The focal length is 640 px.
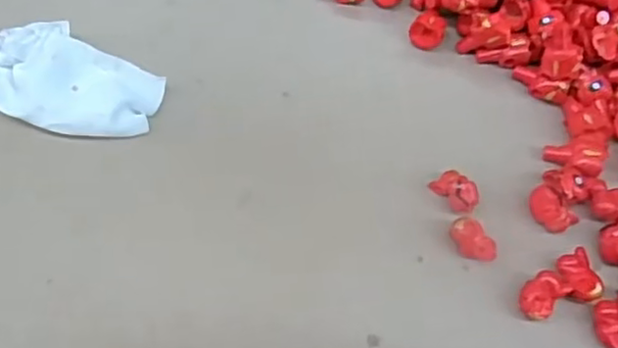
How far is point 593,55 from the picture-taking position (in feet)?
1.08

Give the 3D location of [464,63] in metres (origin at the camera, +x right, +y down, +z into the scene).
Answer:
(0.078, -0.057, 0.343)

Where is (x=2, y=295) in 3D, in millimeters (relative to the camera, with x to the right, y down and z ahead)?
(-134, 53, 267)

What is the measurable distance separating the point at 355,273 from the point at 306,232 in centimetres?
2.8

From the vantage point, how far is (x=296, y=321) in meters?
0.28

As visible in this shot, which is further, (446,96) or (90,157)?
(446,96)

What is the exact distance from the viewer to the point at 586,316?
0.965 feet

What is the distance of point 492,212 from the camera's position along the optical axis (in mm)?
311

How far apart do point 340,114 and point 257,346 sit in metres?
0.12

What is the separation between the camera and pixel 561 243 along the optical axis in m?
0.31

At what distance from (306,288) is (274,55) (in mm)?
121

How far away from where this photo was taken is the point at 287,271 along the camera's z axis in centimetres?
29.0

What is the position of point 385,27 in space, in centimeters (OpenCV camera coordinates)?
(3.9, -7.8, 34.7)

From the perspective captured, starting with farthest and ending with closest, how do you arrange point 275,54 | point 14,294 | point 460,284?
point 275,54, point 460,284, point 14,294

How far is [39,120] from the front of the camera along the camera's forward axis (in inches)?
11.22

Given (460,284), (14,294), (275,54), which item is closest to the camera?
(14,294)

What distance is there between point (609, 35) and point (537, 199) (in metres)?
0.09

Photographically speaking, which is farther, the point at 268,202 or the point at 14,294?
the point at 268,202

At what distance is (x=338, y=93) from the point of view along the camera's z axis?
0.33 meters

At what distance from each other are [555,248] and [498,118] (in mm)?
68

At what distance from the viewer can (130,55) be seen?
0.32 metres

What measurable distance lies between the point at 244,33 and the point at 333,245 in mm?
121
